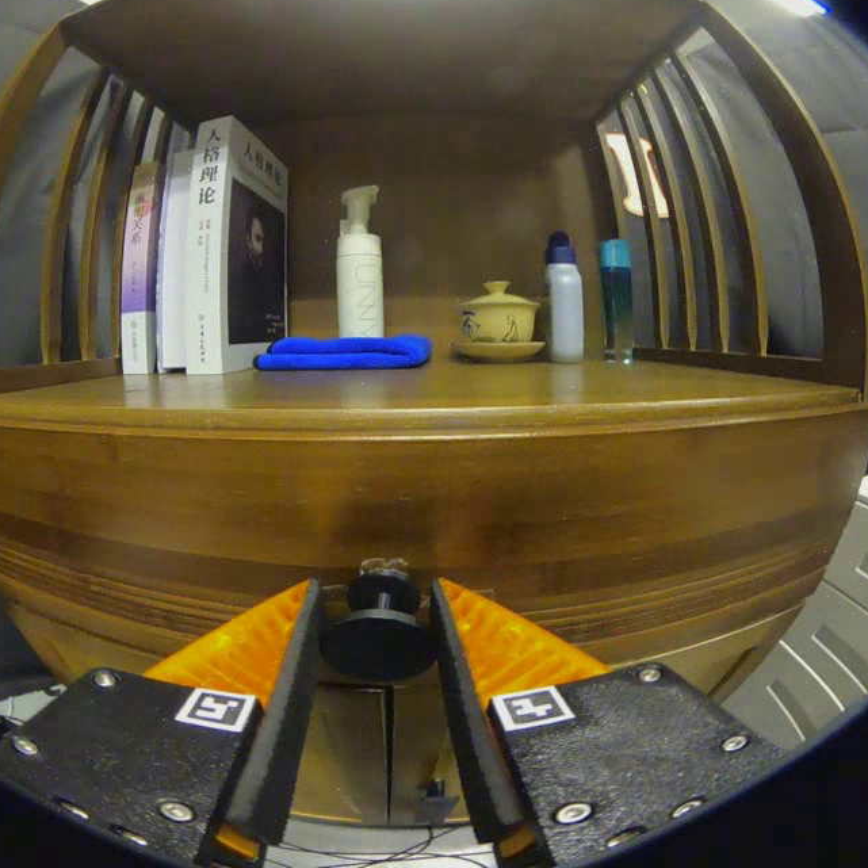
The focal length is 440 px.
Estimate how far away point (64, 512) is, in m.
0.17
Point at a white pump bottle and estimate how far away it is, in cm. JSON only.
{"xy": [358, 247], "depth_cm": 38.8}
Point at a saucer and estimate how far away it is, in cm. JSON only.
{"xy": [490, 351], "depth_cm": 38.2}
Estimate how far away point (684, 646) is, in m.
0.15
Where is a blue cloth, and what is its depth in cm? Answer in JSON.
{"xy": [298, 351], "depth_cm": 36.3}
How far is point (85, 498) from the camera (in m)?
0.17
